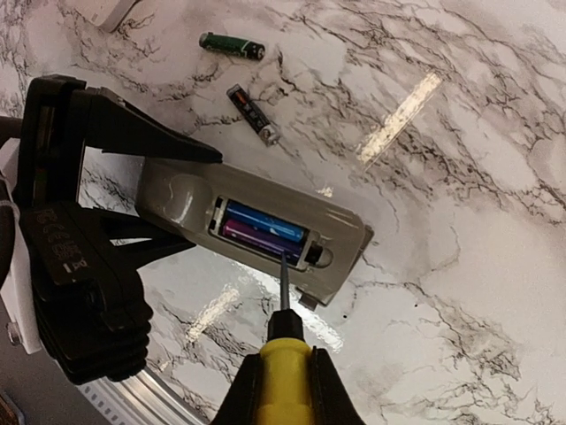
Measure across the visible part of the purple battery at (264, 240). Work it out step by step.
True size ≈ 4.3 cm
Endpoints: (224, 225), (300, 255)
Apparent size = √((300 - 224)² + (255 - 225)²) = 82 px
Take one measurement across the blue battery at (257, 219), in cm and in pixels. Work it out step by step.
True size ≈ 4.2 cm
Endpoints: (226, 207), (303, 237)
Apparent size = √((303 - 226)² + (237 - 207)²) = 83 px
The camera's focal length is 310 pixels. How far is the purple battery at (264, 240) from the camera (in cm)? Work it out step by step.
Depth = focal length × true size / apparent size = 310 × 4.3 / 82 = 16.3 cm
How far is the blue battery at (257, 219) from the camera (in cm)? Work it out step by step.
Depth = focal length × true size / apparent size = 310 × 4.2 / 83 = 15.7 cm
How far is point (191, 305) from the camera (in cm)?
20.3
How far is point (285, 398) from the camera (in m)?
0.071
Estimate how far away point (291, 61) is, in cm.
16.7
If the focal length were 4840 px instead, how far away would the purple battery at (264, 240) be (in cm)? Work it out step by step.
Depth = focal length × true size / apparent size = 4840 × 4.3 / 82 = 253.8 cm
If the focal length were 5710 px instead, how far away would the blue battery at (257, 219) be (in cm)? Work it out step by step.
Depth = focal length × true size / apparent size = 5710 × 4.2 / 83 = 288.9 cm
